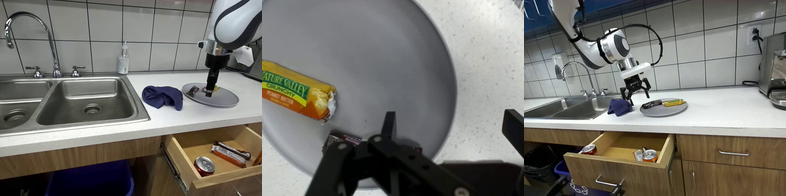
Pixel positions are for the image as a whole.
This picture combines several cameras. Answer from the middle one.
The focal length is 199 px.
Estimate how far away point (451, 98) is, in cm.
22.2
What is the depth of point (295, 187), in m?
0.31
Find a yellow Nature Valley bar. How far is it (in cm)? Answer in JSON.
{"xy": [286, 87], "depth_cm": 22.4}
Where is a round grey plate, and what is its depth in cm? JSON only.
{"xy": [358, 54], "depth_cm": 22.9}
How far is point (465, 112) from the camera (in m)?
0.23
